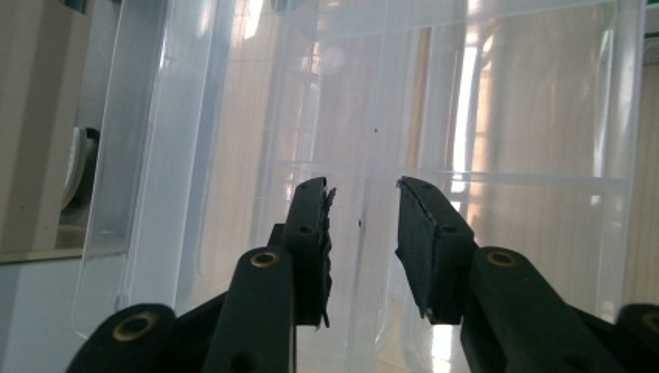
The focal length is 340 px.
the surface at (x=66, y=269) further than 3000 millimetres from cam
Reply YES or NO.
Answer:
NO
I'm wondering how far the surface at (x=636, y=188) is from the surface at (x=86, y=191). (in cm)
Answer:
It comes to 186.1 centimetres.
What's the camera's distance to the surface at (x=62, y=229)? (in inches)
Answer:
The depth is 56.2 inches.
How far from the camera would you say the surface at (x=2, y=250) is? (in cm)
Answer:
Around 96.5 centimetres.
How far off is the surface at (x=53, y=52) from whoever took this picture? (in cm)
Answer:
The camera is 102.7 centimetres from the surface at (x=53, y=52).
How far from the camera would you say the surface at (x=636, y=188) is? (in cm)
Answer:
22.7 centimetres from the camera.
